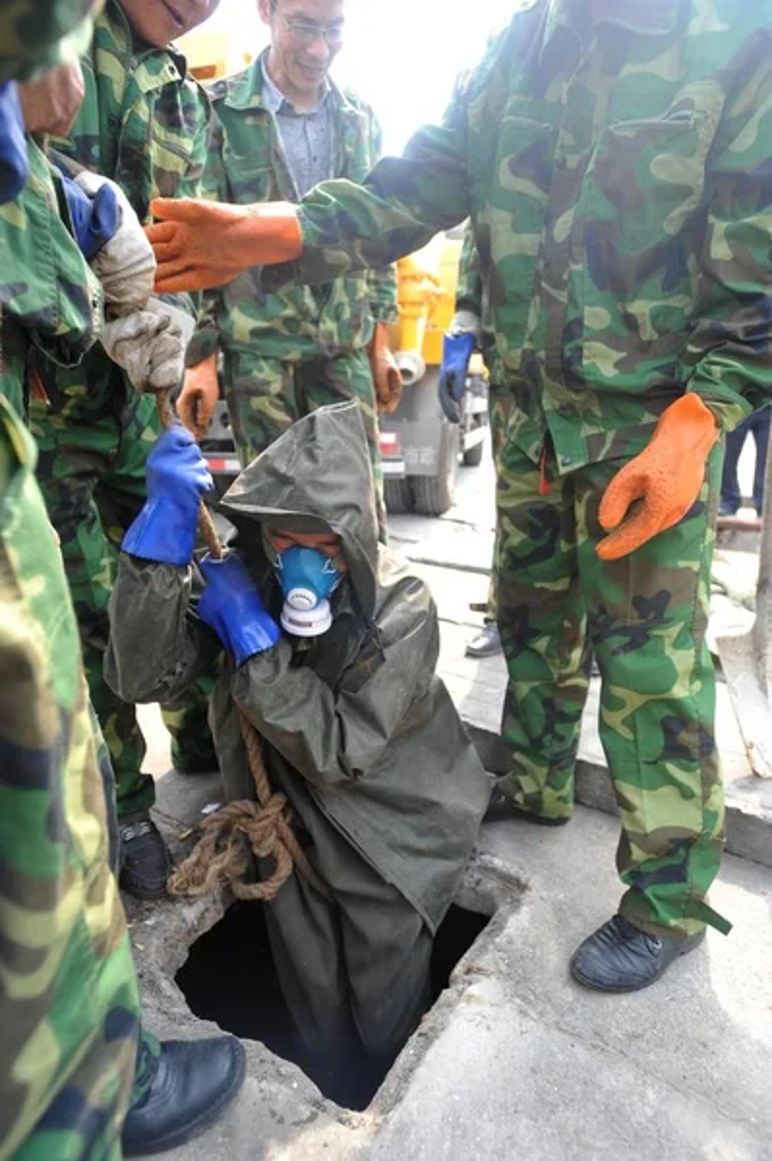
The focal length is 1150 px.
The difference in camera distance, the jacket sleeve seen at 209,297 minus the blue rubber glove seen at 171,500, is 1.0 metres.
The knotted rope seen at 240,817 is at a depth of 1.9 metres.
Of the point at 335,318 and the camouflage trousers seen at 633,678, the one farther from the camera is the point at 335,318.
Subtracting the depth of the white work glove seen at 122,254 from that of the point at 322,480 gives 0.2 metres.
The photo places the orange rubber glove seen at 658,478 at a depth of 1.6 metres.
Judging by eye, the point at 753,76 is 1.5 metres from the camera.
